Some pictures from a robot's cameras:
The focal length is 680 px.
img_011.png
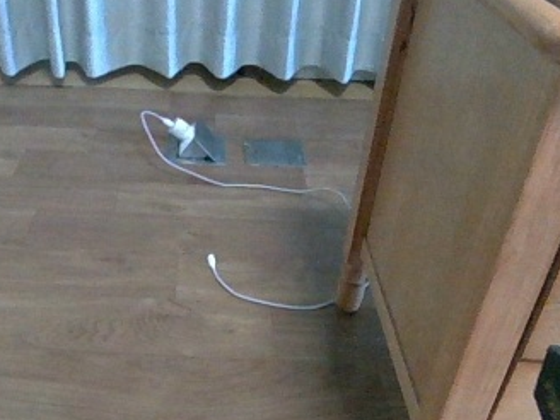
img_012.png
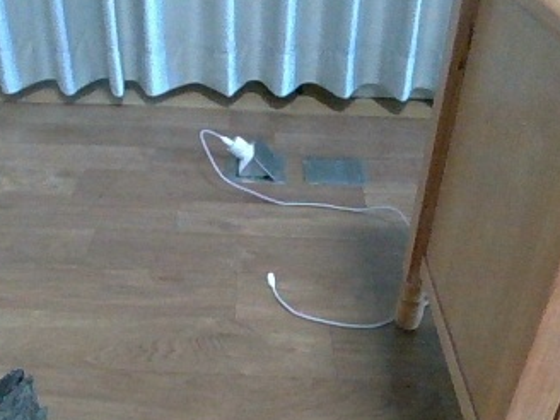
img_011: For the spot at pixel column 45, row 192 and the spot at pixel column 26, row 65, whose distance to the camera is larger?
the spot at pixel column 26, row 65
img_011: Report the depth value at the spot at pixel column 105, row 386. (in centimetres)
81.7cm
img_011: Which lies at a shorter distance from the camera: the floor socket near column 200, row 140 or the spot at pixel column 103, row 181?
the spot at pixel column 103, row 181
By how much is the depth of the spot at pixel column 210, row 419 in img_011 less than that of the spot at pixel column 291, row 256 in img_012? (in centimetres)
33.6cm
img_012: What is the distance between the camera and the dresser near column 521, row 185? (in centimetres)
53.7cm
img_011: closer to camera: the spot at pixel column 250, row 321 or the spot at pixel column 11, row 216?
the spot at pixel column 250, row 321
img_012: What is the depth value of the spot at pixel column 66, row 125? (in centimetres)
154.4cm
